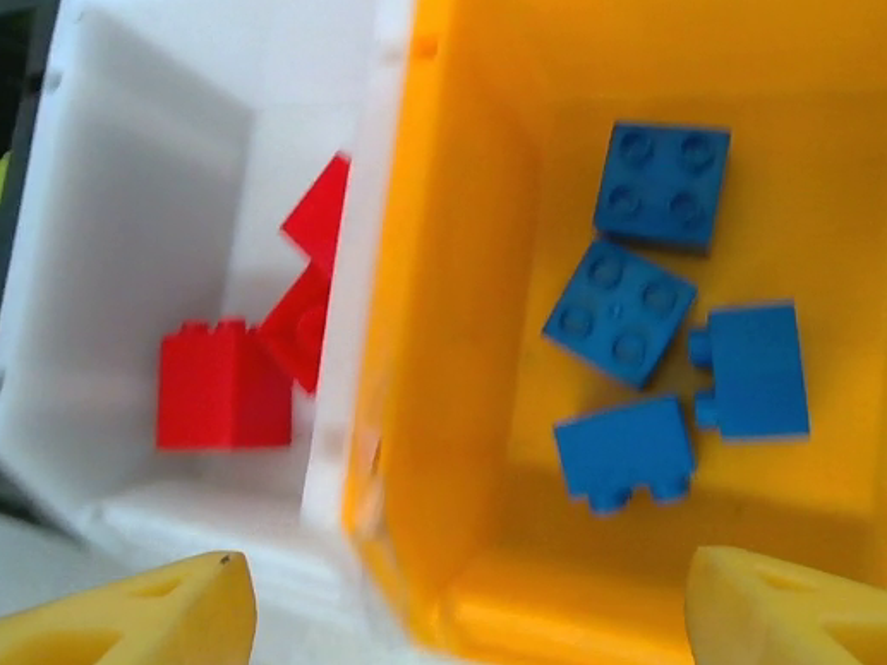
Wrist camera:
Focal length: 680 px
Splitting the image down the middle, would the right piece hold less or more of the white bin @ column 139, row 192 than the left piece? less
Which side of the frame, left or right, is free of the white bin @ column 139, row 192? right
